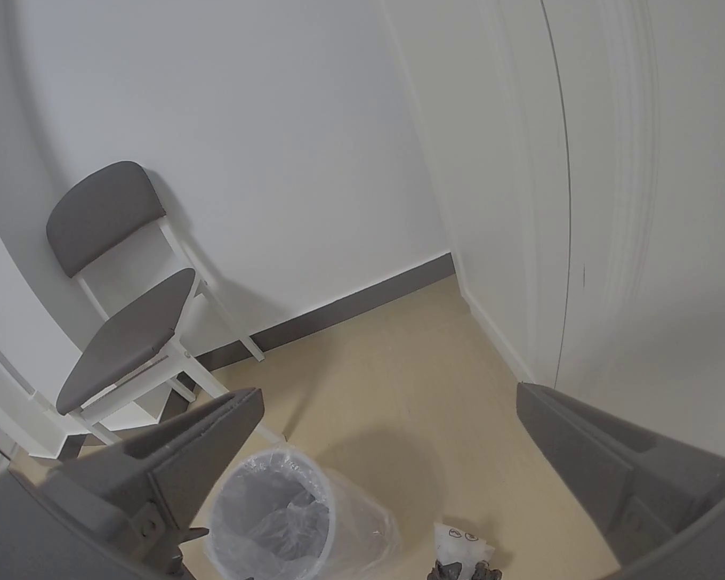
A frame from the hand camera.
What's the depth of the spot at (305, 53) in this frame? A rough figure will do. 531 mm
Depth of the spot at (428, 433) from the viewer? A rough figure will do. 588 mm
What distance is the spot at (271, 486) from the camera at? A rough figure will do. 427 mm
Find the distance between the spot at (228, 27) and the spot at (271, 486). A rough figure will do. 996 mm
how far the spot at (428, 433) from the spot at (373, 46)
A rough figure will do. 955 mm
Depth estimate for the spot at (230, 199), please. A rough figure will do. 714 mm
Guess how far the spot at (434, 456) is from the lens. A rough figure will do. 542 mm
